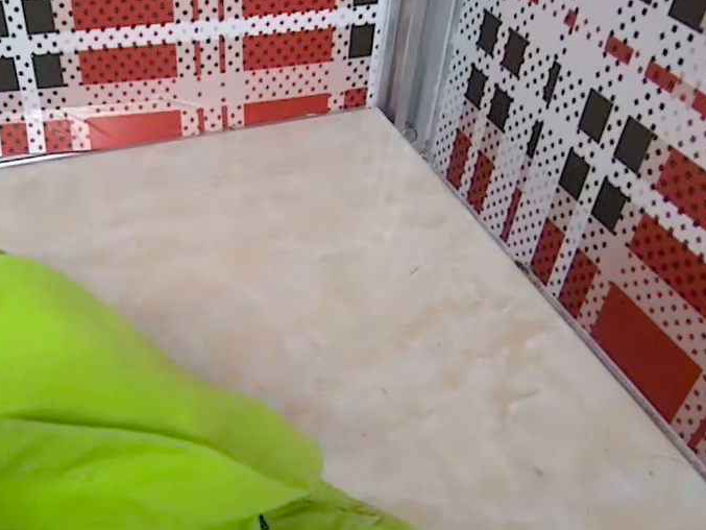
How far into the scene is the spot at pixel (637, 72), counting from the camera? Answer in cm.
That's 39.4 centimetres.

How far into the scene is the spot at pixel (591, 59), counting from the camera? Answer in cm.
That's 41.9 centimetres.

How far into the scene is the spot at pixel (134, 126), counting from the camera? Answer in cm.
That's 50.7 centimetres.

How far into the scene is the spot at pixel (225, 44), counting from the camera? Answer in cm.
That's 50.5 centimetres.

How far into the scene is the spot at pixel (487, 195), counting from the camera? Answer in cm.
That's 52.2 centimetres.

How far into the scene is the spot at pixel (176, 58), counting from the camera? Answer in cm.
That's 49.6 centimetres.

